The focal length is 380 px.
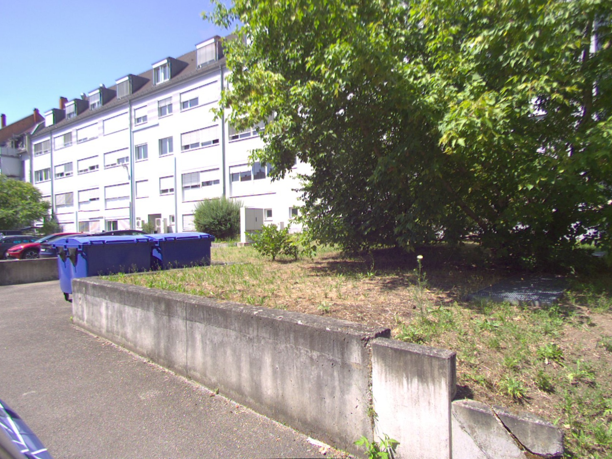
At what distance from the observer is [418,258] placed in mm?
7609

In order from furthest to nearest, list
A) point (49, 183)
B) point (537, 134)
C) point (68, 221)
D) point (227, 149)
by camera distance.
point (49, 183)
point (68, 221)
point (227, 149)
point (537, 134)

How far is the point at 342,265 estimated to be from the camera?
6537mm

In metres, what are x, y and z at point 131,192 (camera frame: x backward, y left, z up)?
(-33.43, 15.22, 3.12)

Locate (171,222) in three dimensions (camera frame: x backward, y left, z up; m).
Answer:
(-30.65, 10.75, 0.59)

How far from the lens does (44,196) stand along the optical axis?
1726 inches

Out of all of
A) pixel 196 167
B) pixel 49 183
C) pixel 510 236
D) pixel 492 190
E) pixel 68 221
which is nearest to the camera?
pixel 492 190

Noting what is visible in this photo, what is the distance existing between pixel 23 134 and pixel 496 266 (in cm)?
6902

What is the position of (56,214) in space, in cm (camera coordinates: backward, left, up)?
(-4242, 2753, 160)

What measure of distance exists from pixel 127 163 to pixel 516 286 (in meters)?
40.8

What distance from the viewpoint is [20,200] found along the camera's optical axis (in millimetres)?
39567

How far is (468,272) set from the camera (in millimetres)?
5489

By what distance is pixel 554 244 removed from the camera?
5.23 metres

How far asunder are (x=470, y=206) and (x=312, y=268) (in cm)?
264

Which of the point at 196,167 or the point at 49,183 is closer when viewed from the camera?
the point at 196,167

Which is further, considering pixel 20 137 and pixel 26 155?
pixel 20 137

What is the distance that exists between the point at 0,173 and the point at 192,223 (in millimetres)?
35664

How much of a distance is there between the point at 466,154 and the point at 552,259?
209 centimetres

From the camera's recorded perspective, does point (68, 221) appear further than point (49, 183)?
No

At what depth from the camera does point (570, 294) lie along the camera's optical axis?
11.9 feet

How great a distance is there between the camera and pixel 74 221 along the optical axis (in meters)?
39.6

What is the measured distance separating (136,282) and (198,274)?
3.41 ft

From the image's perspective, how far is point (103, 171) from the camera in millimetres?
36221
